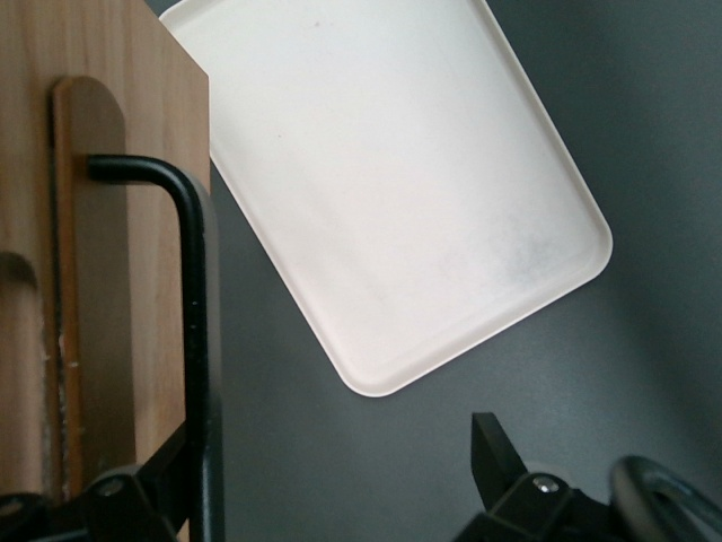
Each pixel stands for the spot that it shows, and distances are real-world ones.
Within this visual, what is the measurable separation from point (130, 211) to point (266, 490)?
33.9 centimetres

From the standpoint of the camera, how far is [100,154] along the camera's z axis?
5.22 inches

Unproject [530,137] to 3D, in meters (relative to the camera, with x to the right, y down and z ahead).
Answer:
(0.144, -0.118, 0.380)

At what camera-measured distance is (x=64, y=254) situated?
0.400 feet

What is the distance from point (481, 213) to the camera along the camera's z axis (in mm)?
385

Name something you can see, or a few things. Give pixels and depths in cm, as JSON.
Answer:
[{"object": "black bar handle", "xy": [194, 294], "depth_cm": 12.3}]

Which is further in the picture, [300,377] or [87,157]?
[300,377]

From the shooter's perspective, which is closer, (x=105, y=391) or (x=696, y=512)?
(x=696, y=512)

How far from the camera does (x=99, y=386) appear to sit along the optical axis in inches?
5.11

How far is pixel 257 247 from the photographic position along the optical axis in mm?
387

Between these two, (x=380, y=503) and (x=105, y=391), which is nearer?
(x=105, y=391)

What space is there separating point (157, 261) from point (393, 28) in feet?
1.010

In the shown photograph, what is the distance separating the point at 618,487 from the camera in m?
0.096

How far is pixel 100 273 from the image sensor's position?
134 millimetres

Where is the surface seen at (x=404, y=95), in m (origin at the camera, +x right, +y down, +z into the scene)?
(0.033, -0.153, 0.377)

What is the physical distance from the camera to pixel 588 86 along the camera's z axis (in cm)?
37.7

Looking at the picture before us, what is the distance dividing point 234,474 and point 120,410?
0.305m

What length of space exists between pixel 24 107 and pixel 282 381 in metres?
0.317
